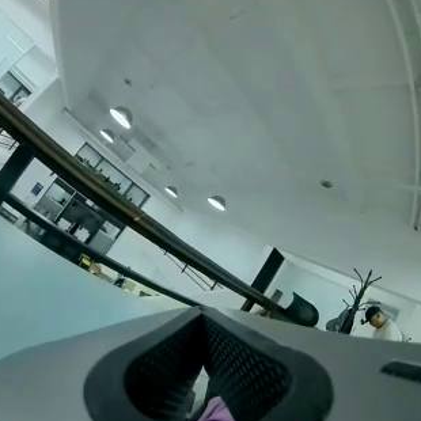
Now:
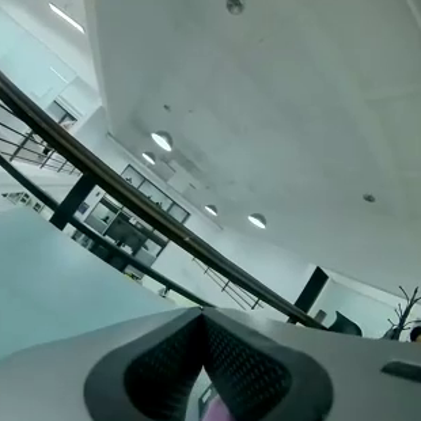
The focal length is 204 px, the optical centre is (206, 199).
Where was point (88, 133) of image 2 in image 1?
[43, 108]
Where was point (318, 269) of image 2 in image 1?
[275, 251]
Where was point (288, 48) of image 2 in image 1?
[258, 30]
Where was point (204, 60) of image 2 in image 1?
[170, 35]
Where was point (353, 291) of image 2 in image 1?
[309, 272]
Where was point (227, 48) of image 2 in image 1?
[195, 24]
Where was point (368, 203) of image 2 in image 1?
[325, 189]
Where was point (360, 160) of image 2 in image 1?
[320, 148]
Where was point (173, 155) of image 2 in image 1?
[132, 133]
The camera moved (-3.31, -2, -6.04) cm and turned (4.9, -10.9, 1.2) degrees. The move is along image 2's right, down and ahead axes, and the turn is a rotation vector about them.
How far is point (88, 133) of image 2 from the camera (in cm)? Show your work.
Match in image 1: (43, 108)
Lens distortion: too large to triangulate
Depth: about 448.5 cm
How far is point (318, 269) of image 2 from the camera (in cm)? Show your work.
Match in image 1: (275, 251)
Lens distortion: too large to triangulate
Depth: about 460.8 cm
